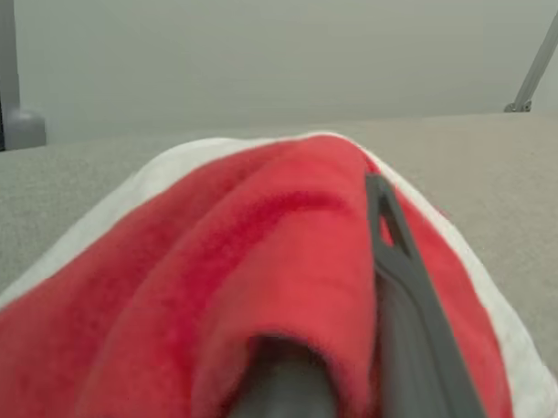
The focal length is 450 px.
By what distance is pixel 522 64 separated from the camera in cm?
97.4

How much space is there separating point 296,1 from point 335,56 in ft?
0.394

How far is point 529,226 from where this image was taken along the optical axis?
0.304 meters

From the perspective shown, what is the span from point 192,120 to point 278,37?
0.168 meters

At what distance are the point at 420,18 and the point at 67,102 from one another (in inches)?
21.96

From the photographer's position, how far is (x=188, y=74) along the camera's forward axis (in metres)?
0.606

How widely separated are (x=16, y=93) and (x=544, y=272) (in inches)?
21.58

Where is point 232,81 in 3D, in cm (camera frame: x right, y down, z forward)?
(-6.6, -18.1, 64.3)

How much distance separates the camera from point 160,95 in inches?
23.90

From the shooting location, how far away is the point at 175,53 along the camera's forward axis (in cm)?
58.0

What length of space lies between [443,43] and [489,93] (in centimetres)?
26.4

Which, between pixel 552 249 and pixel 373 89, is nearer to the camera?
pixel 552 249

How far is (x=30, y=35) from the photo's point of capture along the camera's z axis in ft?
1.627

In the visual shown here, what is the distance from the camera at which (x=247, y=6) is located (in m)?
0.581

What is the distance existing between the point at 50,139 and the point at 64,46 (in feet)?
0.385

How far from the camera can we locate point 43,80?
53.2 centimetres

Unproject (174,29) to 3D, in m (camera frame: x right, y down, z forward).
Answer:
(-0.127, -0.220, 0.559)

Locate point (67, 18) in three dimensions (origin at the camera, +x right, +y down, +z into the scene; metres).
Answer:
(-0.225, -0.204, 0.502)

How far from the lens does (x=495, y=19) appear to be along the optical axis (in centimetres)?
82.2
